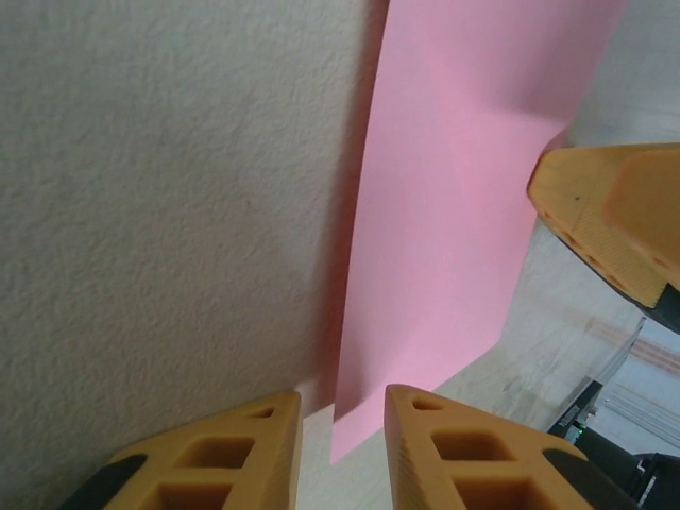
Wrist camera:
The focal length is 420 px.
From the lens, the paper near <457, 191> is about 105 mm away.
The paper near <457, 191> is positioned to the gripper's right.
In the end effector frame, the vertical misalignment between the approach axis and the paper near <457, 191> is 40 mm up.
